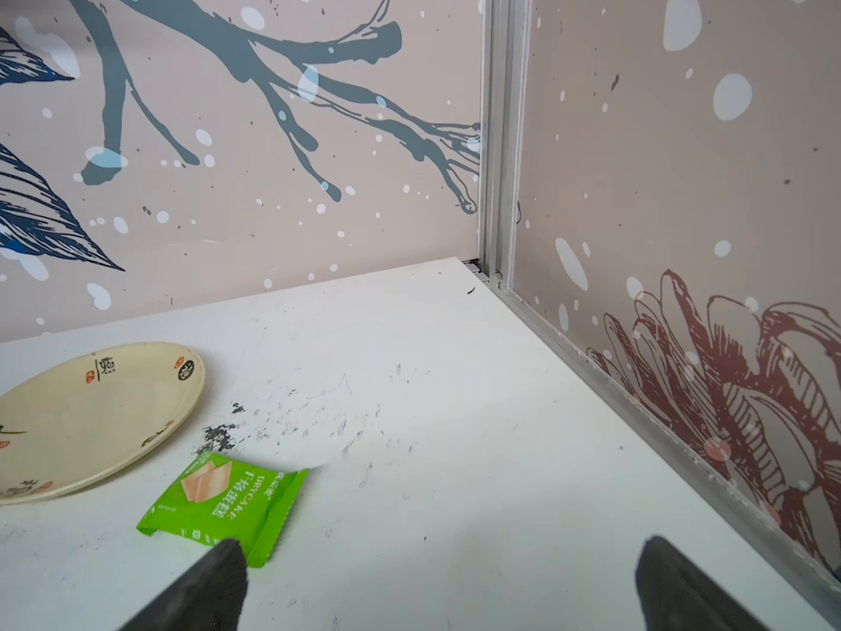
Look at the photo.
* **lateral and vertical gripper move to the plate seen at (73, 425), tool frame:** 27.2 cm to the left; 10.5 cm down
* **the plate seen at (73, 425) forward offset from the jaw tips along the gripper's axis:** 17.4 cm
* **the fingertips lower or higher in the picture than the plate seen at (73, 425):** lower
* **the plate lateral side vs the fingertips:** left
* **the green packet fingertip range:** 18.3 cm
